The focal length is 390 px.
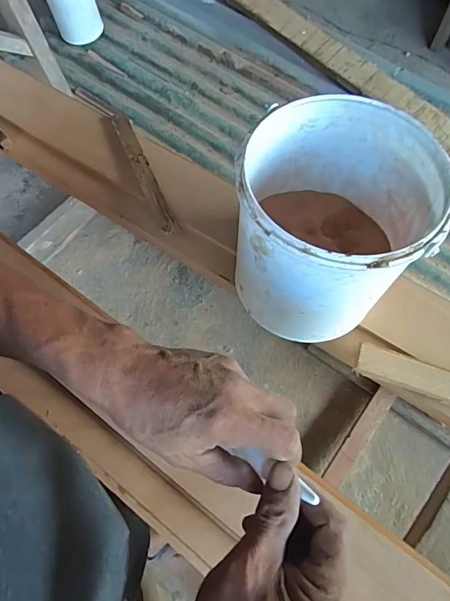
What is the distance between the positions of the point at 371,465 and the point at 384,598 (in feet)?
3.23

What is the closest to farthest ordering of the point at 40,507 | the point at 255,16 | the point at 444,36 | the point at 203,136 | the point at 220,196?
the point at 40,507 < the point at 220,196 < the point at 203,136 < the point at 255,16 < the point at 444,36

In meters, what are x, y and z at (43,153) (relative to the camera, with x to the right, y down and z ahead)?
(-0.273, -0.222, 0.596)

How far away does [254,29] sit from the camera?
161.1 centimetres

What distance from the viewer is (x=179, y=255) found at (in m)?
0.54

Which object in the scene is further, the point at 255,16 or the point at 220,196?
the point at 255,16

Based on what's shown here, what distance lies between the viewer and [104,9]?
166.6cm

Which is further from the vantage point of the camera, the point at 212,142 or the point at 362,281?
the point at 212,142

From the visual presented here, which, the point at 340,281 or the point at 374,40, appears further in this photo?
the point at 374,40

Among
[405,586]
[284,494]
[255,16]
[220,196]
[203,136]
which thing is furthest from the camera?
[255,16]

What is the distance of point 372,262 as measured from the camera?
295 millimetres

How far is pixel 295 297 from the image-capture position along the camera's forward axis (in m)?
0.37

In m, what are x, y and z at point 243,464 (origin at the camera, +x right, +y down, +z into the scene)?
(0.013, 0.117, 0.280)

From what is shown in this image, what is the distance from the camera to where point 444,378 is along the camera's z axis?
0.44 metres

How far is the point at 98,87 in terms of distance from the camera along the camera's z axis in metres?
1.54

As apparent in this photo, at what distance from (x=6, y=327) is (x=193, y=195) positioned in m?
0.34

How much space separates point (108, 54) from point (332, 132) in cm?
161.9

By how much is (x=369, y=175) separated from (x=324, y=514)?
34.1 centimetres

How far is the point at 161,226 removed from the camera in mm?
527

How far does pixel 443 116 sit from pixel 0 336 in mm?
1647

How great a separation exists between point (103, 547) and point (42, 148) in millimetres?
540

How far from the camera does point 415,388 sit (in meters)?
0.43

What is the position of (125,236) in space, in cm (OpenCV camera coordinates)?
(-39.3, -25.3, 155.8)
